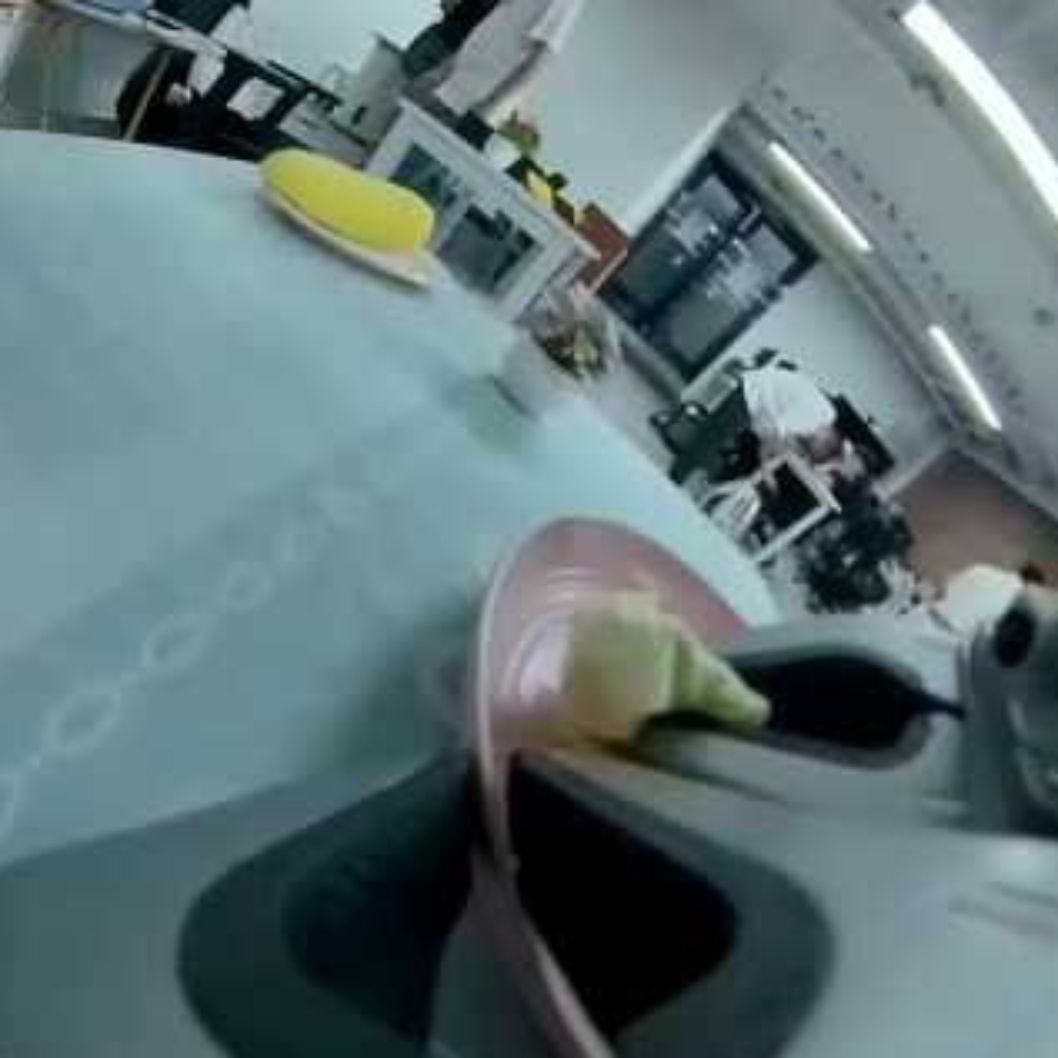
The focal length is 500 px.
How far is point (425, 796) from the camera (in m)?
0.086
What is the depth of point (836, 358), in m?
4.472
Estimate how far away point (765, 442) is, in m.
3.012
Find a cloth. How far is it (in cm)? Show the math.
Location: (652, 665)
Opposite edges: (657, 595), (657, 719)
Apparent size = 719 - 595 = 124 px
Real size ≈ 3.6 cm
Distance from the camera = focal length * real size / apparent size = 500 * 3.6 / 124 = 14.5 cm
